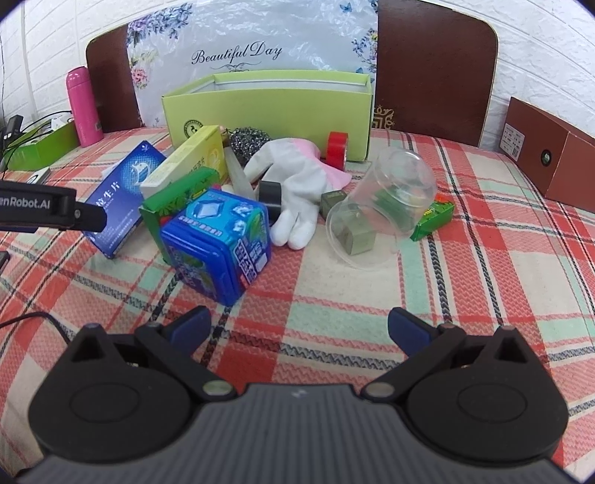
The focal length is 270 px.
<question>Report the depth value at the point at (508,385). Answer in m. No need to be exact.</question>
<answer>I'd say 0.05 m.</answer>
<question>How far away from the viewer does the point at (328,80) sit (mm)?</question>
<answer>The camera is 400 mm from the point at (328,80).</answer>
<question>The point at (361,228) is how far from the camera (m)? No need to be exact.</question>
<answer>The camera is 0.20 m from the point at (361,228).</answer>
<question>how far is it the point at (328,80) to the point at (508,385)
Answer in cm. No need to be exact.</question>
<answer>I'd say 46 cm.</answer>
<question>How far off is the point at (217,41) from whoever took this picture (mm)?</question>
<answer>Estimated at 380 mm.</answer>
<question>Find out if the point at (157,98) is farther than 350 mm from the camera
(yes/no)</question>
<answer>Yes</answer>
